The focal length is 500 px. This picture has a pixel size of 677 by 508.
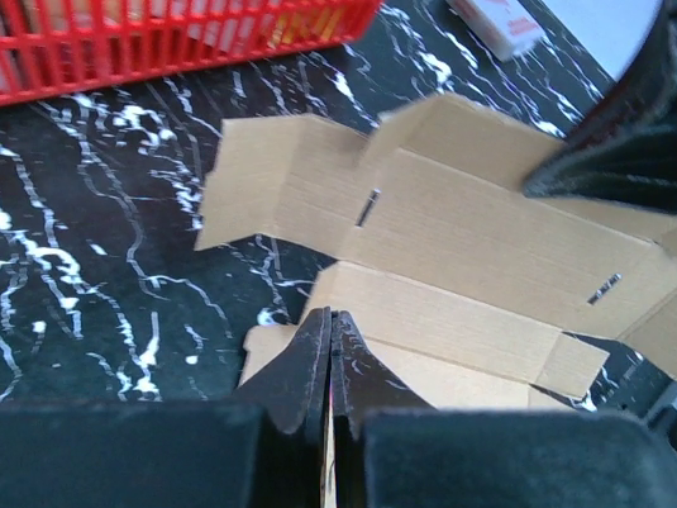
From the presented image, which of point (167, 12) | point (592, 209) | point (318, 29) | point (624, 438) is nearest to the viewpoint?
point (624, 438)

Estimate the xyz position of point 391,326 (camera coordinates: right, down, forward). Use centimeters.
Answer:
(3.7, 5.1, 34.8)

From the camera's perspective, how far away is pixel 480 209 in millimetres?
294

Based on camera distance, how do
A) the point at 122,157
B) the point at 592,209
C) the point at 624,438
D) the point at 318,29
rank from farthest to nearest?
1. the point at 318,29
2. the point at 122,157
3. the point at 592,209
4. the point at 624,438

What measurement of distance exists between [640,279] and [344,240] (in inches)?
7.67

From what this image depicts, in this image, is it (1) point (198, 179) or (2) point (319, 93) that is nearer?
(1) point (198, 179)

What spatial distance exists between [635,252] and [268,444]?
0.33m

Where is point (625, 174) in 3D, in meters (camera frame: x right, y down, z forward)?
(0.137, -0.038, 0.235)

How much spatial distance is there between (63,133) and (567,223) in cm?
34.4

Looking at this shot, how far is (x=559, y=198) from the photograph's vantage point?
0.930 ft

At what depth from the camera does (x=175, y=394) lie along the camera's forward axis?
297 millimetres

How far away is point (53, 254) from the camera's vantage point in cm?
30.9

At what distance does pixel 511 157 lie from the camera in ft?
0.85

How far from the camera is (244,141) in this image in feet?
0.82

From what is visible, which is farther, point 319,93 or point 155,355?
point 319,93

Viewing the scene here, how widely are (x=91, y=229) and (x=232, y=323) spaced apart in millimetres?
112

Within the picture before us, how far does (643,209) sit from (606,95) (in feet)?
0.20

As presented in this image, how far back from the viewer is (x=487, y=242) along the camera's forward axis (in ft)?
1.01

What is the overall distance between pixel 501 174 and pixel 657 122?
8.7 centimetres

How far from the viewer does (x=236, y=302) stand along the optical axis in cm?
33.6

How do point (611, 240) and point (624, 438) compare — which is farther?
point (611, 240)

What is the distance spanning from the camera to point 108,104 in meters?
0.37

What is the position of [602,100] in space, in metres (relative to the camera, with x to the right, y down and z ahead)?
(0.122, -0.071, 0.227)
